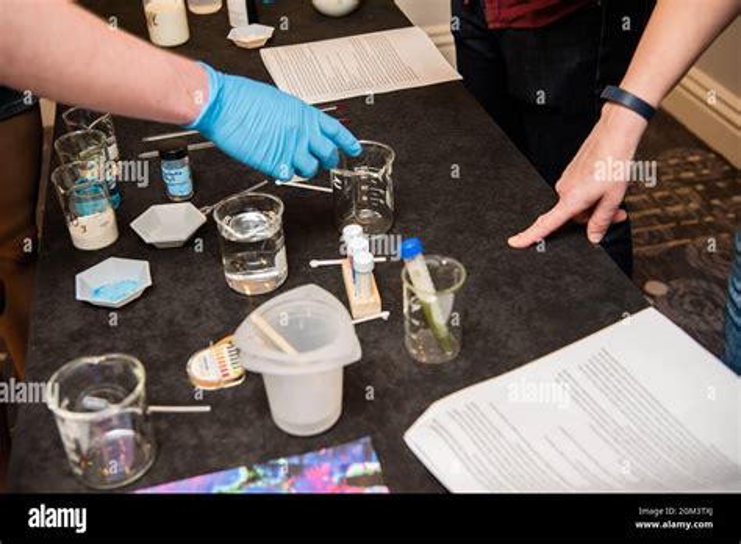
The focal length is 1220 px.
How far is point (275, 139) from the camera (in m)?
1.095
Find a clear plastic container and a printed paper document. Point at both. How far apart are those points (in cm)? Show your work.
Clear plastic container: pixel (310, 366), depth ≈ 88.1 cm
Printed paper document: pixel (358, 64), depth ≈ 142.7 cm
Offset across the image ≈ 31.1 cm
Depth offset = 142.7 - 88.1 = 54.6 cm
Distance = sqrt(offset across the image^2 + depth offset^2) = sqrt(31.1^2 + 54.6^2) = 62.8 cm
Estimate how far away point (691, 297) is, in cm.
173.9
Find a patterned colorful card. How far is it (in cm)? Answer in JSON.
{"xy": [296, 474], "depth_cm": 89.5}
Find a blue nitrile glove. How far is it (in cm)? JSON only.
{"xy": [271, 128], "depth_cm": 109.1}
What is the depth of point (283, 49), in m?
1.478
